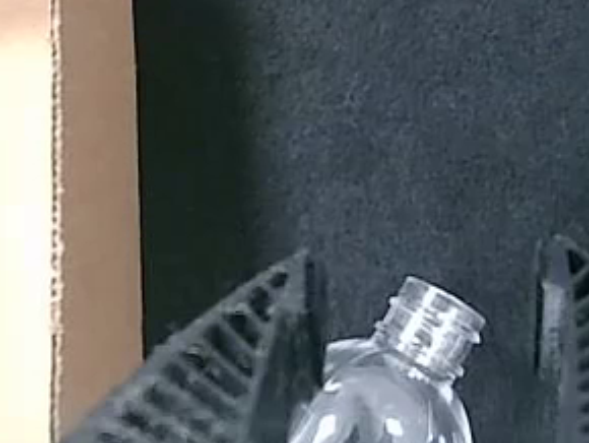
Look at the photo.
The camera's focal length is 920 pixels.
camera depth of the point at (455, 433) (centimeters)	17.3
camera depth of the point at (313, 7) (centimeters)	22.9
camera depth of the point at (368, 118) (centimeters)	21.8
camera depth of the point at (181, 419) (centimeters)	10.3
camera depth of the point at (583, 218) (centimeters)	20.1
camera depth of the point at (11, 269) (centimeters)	23.7
